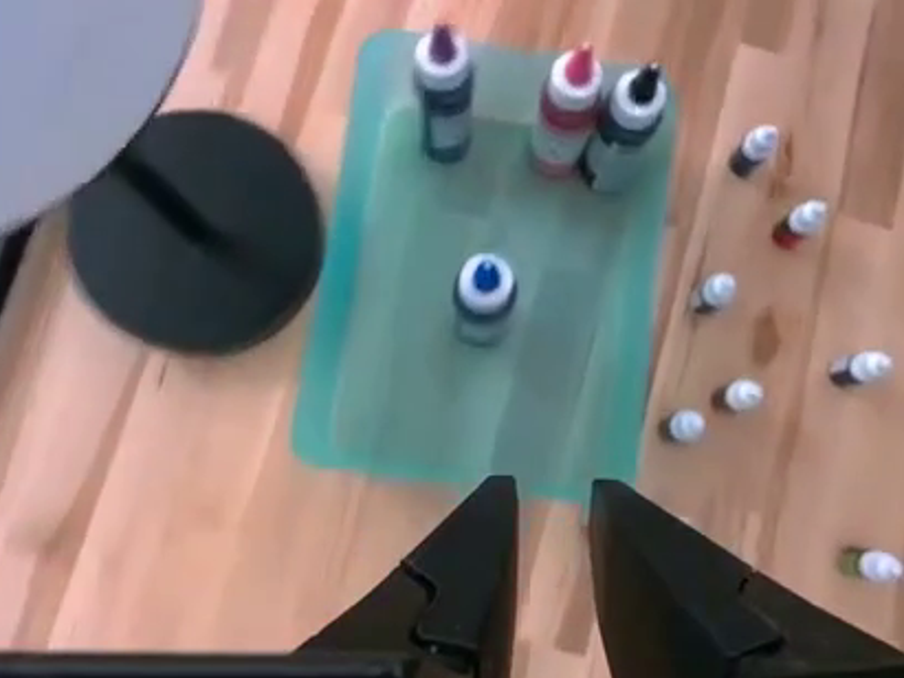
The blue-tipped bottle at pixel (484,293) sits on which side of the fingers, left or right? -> left
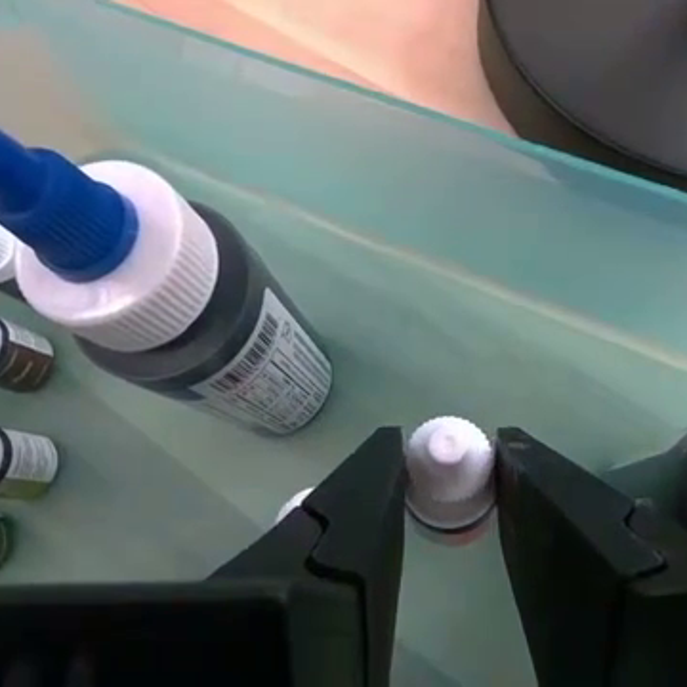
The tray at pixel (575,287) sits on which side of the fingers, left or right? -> right
